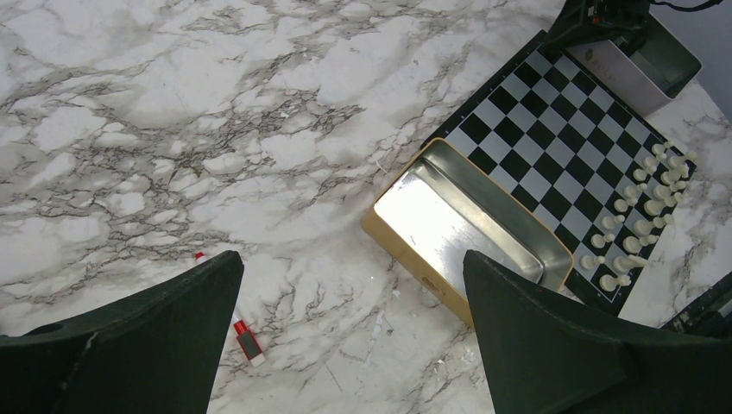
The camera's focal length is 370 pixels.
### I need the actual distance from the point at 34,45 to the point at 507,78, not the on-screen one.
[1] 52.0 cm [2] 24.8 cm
1

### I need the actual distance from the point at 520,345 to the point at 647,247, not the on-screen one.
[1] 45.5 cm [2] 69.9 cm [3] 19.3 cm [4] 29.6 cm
1

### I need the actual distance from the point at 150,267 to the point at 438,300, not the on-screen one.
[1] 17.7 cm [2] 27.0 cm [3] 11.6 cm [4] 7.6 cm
2

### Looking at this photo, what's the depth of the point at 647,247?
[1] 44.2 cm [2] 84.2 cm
1

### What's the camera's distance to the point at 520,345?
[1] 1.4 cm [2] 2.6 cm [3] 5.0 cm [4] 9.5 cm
4

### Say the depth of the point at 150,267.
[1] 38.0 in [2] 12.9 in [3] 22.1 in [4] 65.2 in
2

